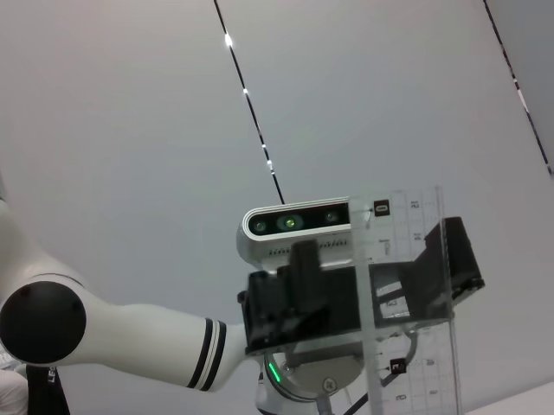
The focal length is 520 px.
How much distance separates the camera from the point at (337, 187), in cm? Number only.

79.6

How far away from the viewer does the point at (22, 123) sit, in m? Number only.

0.798

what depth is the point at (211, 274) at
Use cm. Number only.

78.3

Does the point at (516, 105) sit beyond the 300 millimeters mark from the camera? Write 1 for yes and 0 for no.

1

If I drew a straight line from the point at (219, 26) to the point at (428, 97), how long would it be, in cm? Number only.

33.9

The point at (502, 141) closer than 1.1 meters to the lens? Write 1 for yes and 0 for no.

1

